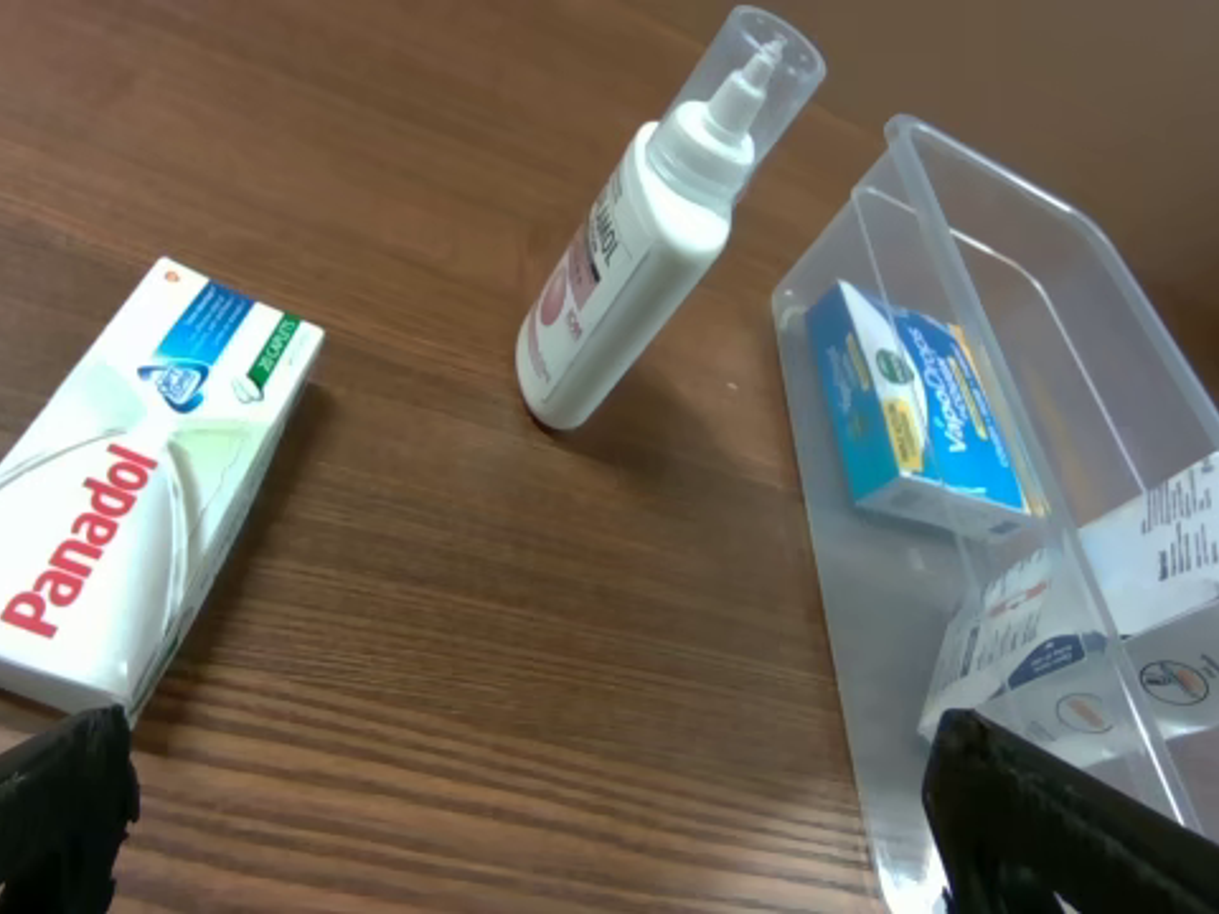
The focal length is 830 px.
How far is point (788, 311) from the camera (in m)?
0.395
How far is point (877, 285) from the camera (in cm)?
33.1
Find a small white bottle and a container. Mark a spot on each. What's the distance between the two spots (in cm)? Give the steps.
Small white bottle: at (648, 242), depth ≈ 23.3 cm
Container: at (986, 229), depth ≈ 37.7 cm
Offset in the image plane ≈ 18.1 cm
Depth offset = 37.7 - 23.3 = 14.4 cm
Straight-line distance = √(offset in the image plane² + depth offset²) = √(18.1² + 14.4²) = 23.1 cm
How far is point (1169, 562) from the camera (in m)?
0.242
